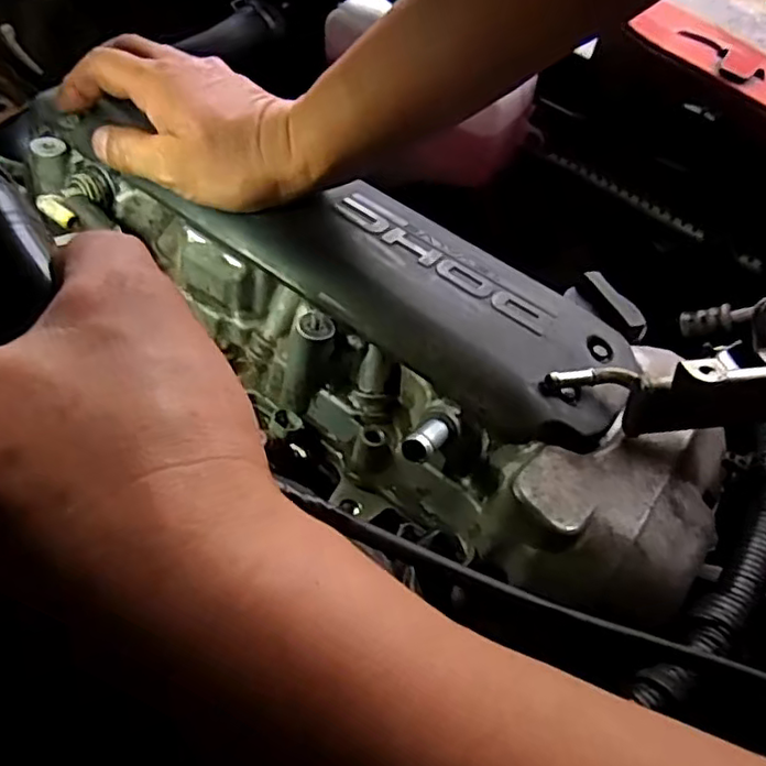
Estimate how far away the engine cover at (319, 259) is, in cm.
38.5
